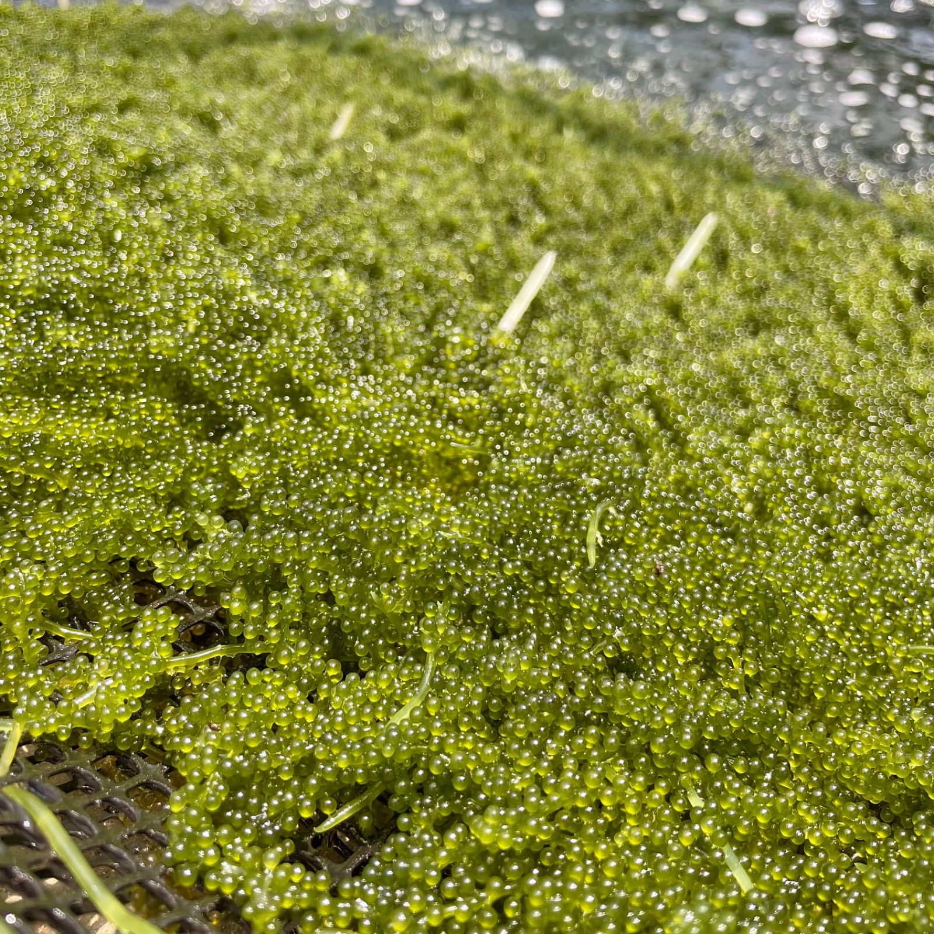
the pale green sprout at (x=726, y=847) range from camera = 18.4 centimetres
